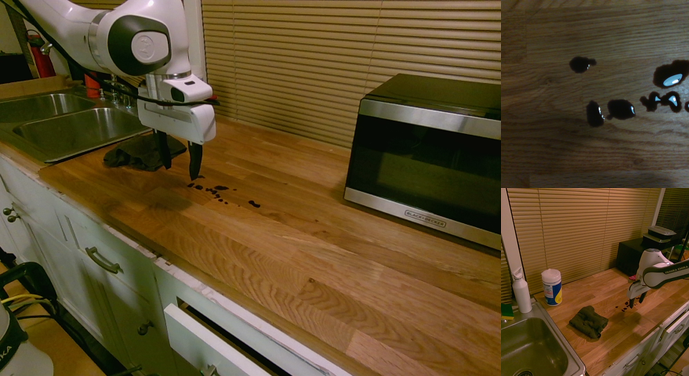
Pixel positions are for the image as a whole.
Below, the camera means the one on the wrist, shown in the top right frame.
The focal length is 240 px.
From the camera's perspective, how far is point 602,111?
22.3cm

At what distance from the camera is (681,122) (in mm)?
223

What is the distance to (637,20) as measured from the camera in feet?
0.746

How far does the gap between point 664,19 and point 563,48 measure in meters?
0.100

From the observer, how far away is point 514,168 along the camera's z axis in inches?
8.70

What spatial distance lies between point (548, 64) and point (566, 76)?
21 millimetres

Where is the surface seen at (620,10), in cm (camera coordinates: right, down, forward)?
(2.5, -8.0, 22.8)

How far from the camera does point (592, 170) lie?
0.221 meters

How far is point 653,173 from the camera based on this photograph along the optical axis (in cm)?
22.1

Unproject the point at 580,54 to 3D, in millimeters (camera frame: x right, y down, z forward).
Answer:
(-14, -38, 226)

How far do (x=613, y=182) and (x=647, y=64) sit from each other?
11.4 centimetres

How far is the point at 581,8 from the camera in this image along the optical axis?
0.228m

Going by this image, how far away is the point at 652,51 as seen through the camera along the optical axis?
0.226 meters

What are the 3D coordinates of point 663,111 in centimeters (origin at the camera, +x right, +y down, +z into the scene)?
(6.4, 1.6, 22.3)

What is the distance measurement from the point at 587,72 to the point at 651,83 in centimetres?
6.1

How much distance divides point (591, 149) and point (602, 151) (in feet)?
0.035

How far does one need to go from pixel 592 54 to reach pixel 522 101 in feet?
0.260

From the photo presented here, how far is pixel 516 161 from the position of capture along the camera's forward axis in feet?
0.726
